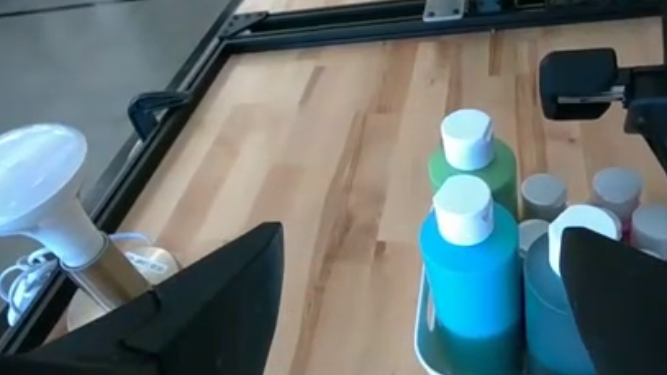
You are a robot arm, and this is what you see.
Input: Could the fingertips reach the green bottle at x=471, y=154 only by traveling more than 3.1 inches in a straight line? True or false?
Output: true
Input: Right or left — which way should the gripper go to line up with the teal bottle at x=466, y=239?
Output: right
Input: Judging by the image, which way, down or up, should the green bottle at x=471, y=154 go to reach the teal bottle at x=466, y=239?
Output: down
